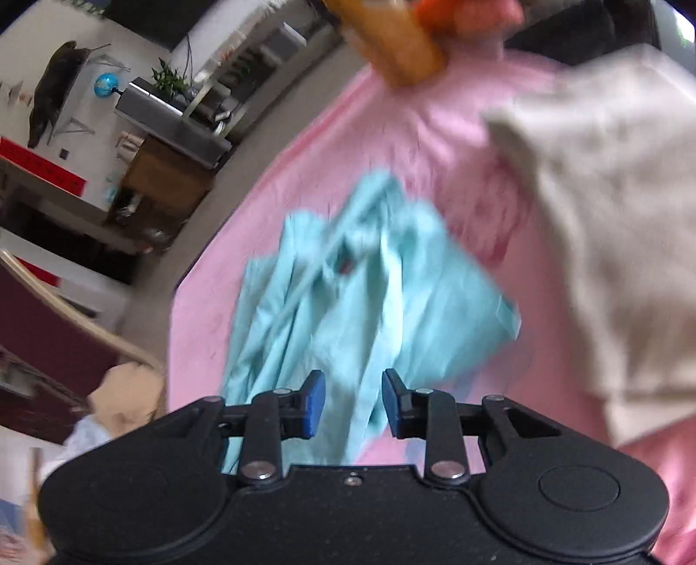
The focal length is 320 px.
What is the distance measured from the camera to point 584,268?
5.35 inches

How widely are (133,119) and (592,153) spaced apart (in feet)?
7.87

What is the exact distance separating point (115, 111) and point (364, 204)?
7.615ft

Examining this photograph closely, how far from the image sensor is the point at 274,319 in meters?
0.28

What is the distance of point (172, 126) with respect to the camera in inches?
65.70

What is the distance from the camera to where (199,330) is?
45.6 centimetres

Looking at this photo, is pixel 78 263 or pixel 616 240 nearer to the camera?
pixel 616 240

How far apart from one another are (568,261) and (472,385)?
0.09 meters

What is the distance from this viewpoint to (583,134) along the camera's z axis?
0.15 metres

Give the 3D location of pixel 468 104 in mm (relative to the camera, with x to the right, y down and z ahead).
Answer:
(110, -191, 259)

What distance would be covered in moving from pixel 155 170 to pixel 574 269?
7.586ft

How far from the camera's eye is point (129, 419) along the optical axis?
1.384 feet

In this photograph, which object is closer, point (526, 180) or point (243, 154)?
point (526, 180)

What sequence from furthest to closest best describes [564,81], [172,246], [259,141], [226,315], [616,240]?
[172,246] → [259,141] → [226,315] → [564,81] → [616,240]

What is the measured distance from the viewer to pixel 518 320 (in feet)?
0.55

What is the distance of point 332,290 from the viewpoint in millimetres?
256

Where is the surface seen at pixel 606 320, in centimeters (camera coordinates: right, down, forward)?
(12.4, 0.9, 12.5)

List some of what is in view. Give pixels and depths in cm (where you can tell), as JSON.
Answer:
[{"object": "orange plush toy", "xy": [467, 17]}, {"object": "folded beige garment", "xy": [608, 217], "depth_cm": 12.9}]
